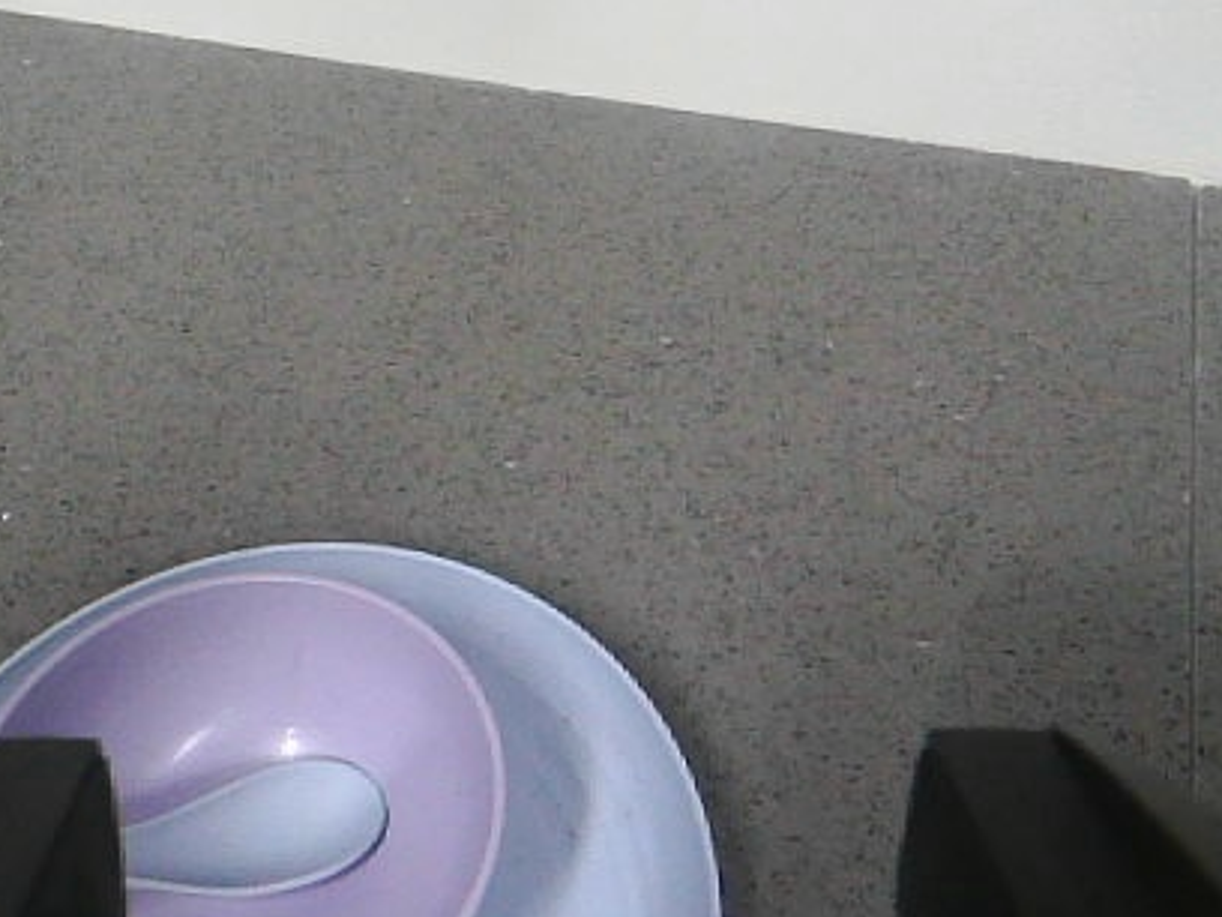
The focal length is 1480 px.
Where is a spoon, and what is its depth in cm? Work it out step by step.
Pixel: (292, 822)
Edge pixels: (243, 773), (267, 891)
Size in pixels = √((267 - 243)² + (891 - 773)²) = 120 px
Real size ≈ 3.2 cm
Depth = focal length × real size / size in pixels = 1480 × 3.2 / 120 = 39.5 cm
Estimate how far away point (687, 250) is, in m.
0.575
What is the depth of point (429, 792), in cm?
39.3
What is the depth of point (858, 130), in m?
0.619
